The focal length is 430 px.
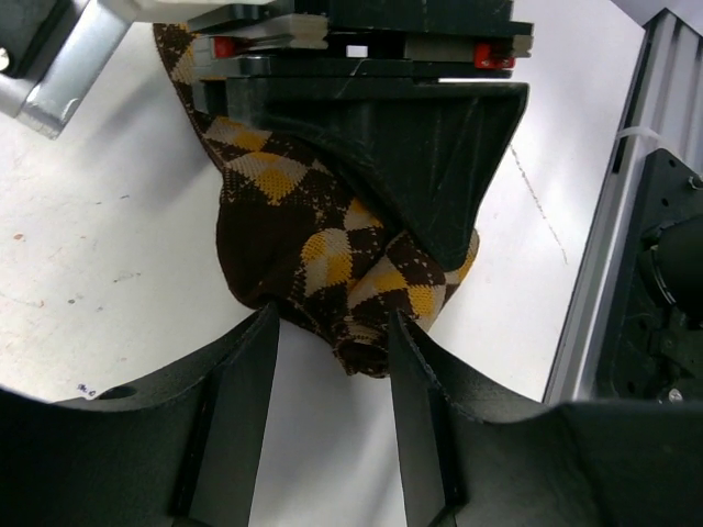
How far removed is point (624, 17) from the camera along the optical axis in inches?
14.76

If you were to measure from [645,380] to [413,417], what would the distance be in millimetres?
209

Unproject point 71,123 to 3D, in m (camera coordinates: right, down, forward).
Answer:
(-0.117, -0.060, 0.180)

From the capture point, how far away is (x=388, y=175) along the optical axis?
14.4cm

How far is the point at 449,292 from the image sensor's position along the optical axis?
193 mm

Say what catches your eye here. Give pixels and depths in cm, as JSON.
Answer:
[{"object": "metal rail", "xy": [620, 208], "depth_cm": 28.6}, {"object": "socks", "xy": [317, 247], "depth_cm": 17.8}]

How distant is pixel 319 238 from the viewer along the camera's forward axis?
0.595ft

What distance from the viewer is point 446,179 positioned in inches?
6.25

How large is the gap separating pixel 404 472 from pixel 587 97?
12.73 inches

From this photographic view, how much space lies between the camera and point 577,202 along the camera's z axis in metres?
0.277

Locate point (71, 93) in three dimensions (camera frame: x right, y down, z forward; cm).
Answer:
(-6.7, -4.1, 10.2)

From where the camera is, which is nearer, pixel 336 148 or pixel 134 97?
pixel 336 148

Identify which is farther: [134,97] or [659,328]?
[659,328]

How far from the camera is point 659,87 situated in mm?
356

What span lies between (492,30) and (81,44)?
11.2 cm

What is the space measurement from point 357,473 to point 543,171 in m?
0.213

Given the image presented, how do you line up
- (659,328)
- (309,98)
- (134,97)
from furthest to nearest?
(659,328) → (134,97) → (309,98)

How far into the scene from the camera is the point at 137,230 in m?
0.176
